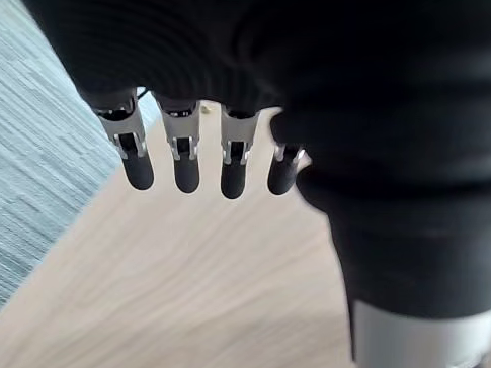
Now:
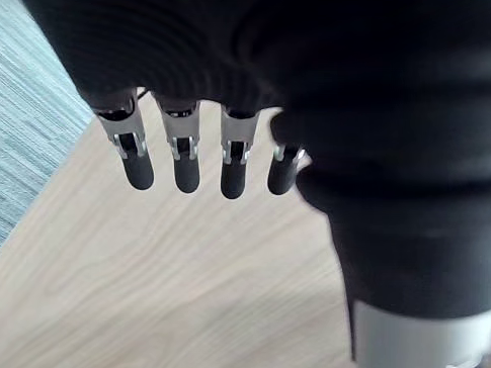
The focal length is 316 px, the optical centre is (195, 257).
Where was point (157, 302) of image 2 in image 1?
[184, 317]
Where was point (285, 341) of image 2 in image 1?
[310, 360]
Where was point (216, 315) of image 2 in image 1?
[241, 332]
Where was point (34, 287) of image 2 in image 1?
[69, 298]
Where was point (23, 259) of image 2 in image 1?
[60, 271]
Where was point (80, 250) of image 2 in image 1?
[114, 264]
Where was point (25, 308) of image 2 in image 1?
[59, 318]
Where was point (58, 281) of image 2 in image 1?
[91, 293]
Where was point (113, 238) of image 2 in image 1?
[145, 254]
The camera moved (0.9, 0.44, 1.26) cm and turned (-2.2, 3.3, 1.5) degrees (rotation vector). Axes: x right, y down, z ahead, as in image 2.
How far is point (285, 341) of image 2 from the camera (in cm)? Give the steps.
Match in image 1: (310, 360)
Lens distortion: small
Corrected for the turn = (310, 360) rotated by (2.2, -3.3, -1.5) degrees = (291, 342)
Shift in x = 291 - 285 = 6 px, too small to triangulate
Estimated depth ~ 28.8 cm
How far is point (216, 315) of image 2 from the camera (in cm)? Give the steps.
Match in image 1: (241, 332)
Lens distortion: small
Corrected for the turn = (241, 332) rotated by (2.2, -3.3, -1.5) degrees = (224, 318)
Shift in x = 224 - 216 = 8 px, too small to triangulate
Estimated depth ~ 29.5 cm
